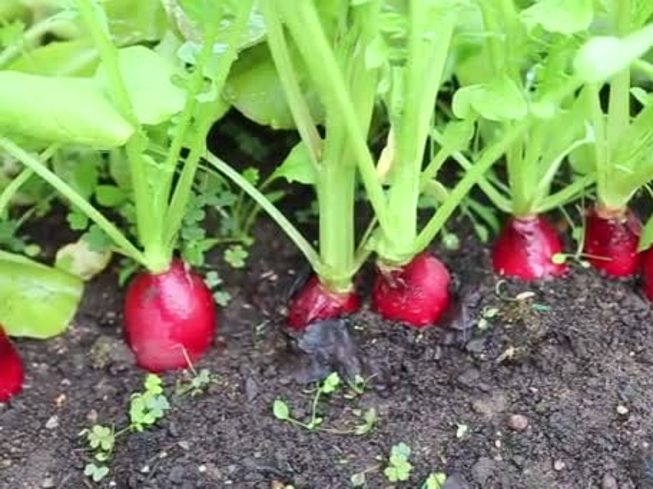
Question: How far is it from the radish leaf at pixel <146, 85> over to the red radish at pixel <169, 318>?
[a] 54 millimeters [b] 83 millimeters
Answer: [b]

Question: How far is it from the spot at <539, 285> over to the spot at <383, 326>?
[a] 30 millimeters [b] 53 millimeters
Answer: [b]

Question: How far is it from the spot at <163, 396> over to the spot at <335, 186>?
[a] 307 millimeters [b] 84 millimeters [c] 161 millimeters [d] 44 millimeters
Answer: [b]

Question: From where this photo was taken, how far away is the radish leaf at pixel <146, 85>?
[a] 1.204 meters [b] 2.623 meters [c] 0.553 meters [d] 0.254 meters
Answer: [c]

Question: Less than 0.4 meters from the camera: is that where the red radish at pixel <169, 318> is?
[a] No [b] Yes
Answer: [a]

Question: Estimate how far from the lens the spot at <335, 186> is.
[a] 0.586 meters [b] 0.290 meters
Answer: [a]

